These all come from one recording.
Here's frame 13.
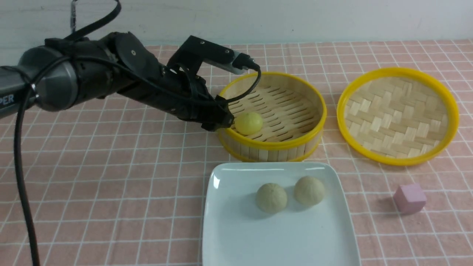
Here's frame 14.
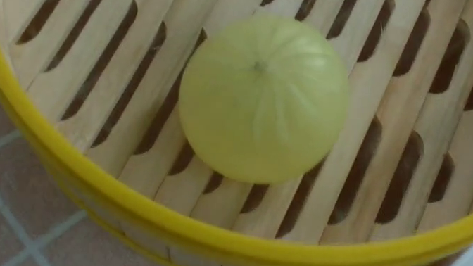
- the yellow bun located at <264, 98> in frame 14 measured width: 6 cm
